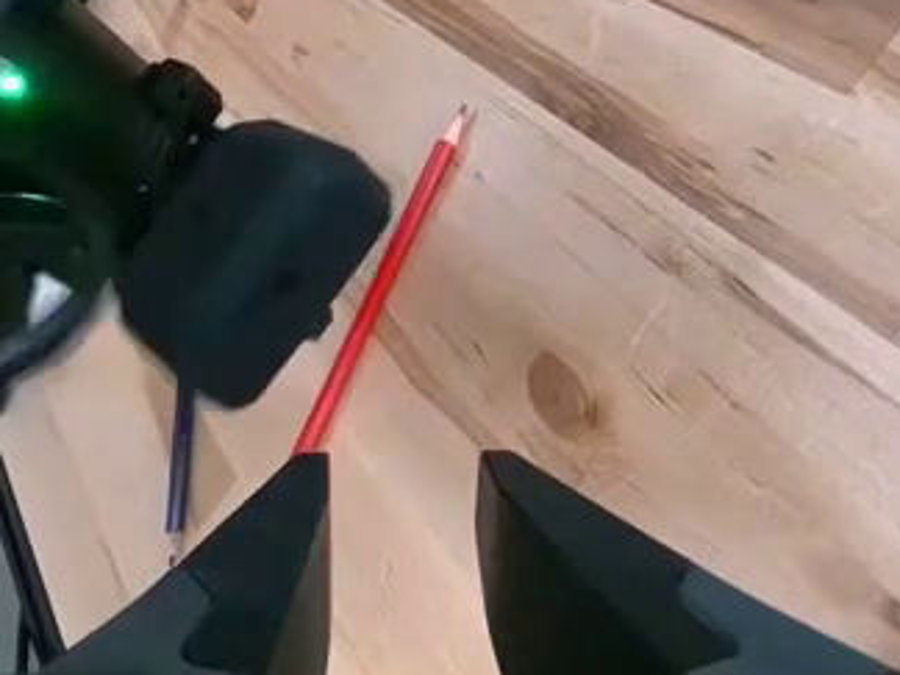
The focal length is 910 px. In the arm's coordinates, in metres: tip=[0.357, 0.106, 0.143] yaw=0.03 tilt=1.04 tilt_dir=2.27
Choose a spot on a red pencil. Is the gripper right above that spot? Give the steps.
Red pencil: at (443, 154)
Going straight down, the gripper lands at: (853, 584)
Error right in the image ≈ -0.102 m
Error up in the image ≈ 0.158 m
Image right, in the arm's axes = (cos(yaw), sin(yaw)) = (cos(0.03), sin(0.03)) = (1.000, 0.030)
Image up, in the arm's axes = (-sin(yaw), cos(yaw)) = (-0.030, 1.000)
Move = error right * image right + error up * image up = -0.102 * (1.000, 0.030) + 0.158 * (-0.030, 1.000) = (-0.107, 0.155) m
New position = tip + move = (0.357, 0.106) + (-0.107, 0.155) = (0.250, 0.261) m
Length of the move = sqrt((-0.107)^2 + 0.155^2) = 0.188 m
Lined up (within 0.02 m)? 0.188 >= 0.02, so no
